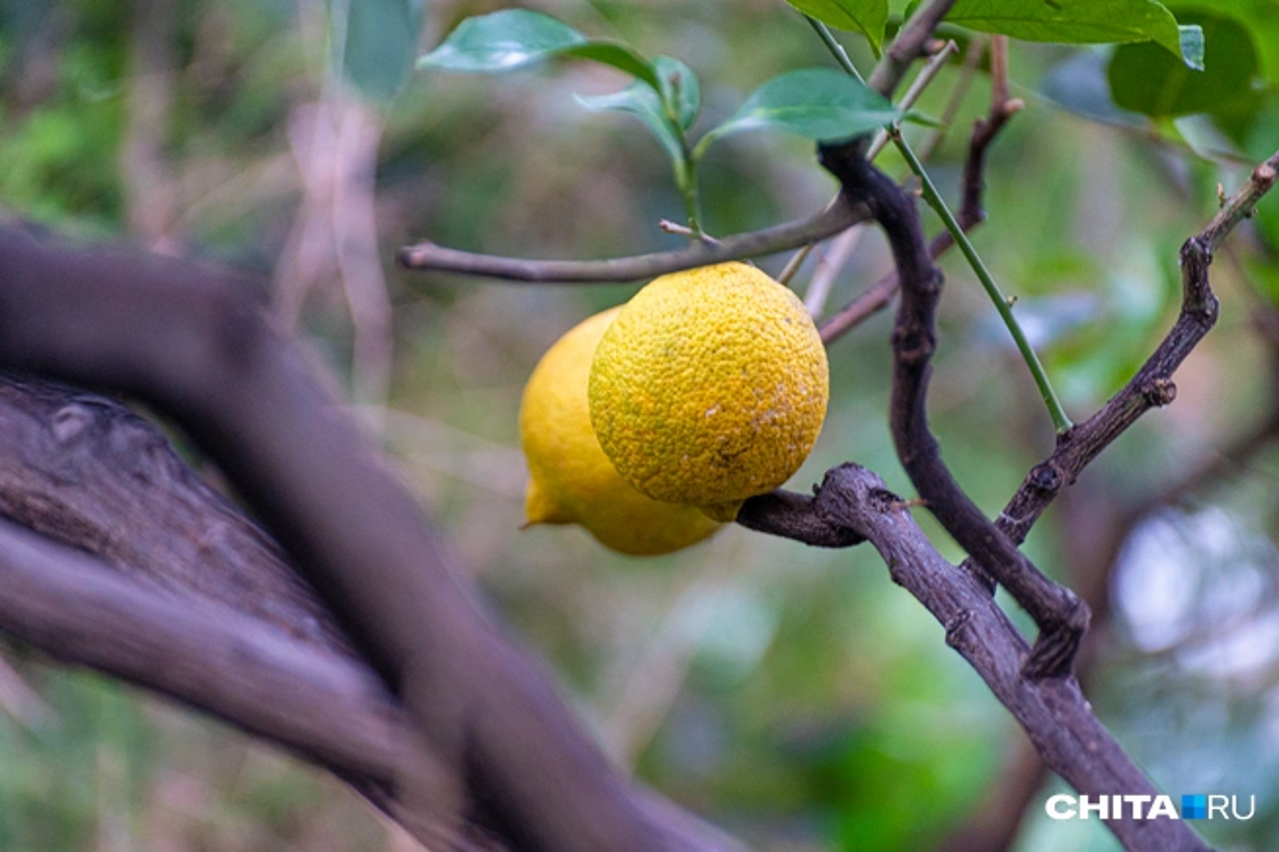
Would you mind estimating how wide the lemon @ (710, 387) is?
6.5 cm.

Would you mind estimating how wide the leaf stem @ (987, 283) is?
0.3 cm.

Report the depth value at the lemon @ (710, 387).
44.9 cm.

